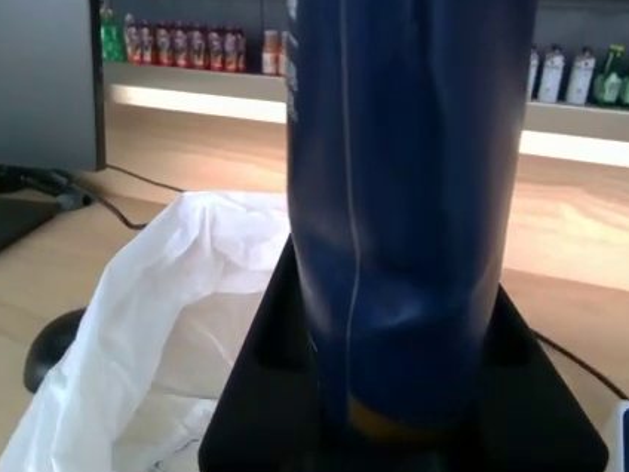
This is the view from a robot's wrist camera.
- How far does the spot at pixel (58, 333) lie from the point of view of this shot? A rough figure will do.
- Roughly 36 centimetres.
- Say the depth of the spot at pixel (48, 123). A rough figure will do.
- Roughly 46 centimetres.
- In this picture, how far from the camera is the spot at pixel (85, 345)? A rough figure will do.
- Roughly 27 centimetres.
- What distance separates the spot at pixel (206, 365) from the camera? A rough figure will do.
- Roughly 36 centimetres.
